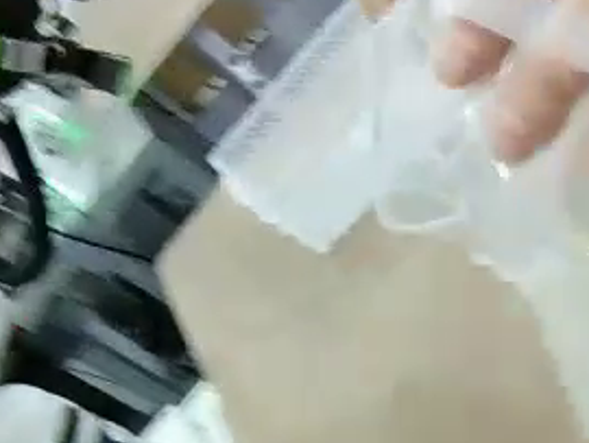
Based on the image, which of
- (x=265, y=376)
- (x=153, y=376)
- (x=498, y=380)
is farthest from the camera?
(x=153, y=376)

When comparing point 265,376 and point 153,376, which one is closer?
point 265,376

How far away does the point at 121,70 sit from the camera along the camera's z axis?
516 millimetres

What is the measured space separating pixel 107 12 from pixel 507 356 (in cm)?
213.7

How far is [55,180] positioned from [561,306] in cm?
166.2

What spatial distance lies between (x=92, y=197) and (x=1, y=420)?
111.4 centimetres

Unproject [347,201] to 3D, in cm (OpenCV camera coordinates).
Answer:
(5.1, -1.9, 75.3)

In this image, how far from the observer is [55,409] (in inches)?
32.82

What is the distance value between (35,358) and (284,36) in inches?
81.47

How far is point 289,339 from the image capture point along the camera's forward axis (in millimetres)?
726

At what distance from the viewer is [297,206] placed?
0.729 m

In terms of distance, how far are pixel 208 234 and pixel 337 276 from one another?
27.6 cm

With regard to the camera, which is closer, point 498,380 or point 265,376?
point 498,380

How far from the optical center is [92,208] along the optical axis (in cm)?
181.6

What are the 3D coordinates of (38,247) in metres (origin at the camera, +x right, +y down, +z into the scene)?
(-0.214, 0.019, 0.640)

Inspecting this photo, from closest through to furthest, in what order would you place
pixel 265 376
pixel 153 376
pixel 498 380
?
pixel 498 380 → pixel 265 376 → pixel 153 376

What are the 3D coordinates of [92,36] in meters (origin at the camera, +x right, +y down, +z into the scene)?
(-0.619, -0.589, 2.376)

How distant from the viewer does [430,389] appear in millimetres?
567

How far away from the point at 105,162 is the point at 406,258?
4.604 feet

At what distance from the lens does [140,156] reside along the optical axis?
1826mm

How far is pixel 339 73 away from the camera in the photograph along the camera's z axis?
0.907 m

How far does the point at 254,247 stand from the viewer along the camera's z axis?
34.33 inches
